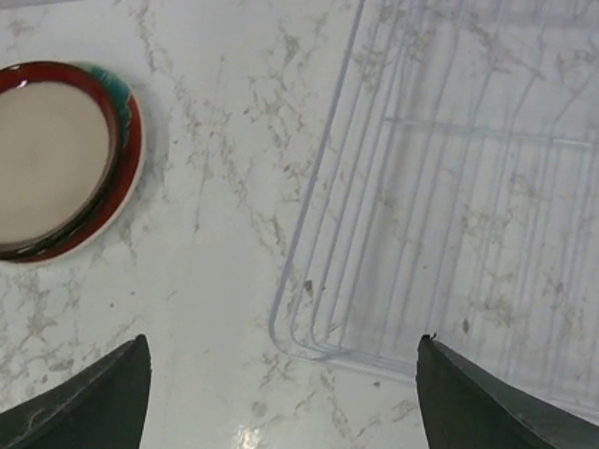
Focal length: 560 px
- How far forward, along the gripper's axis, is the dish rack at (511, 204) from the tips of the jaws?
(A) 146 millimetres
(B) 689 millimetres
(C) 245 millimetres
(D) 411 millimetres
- C
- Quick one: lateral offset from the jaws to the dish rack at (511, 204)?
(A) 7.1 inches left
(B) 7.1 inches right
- B
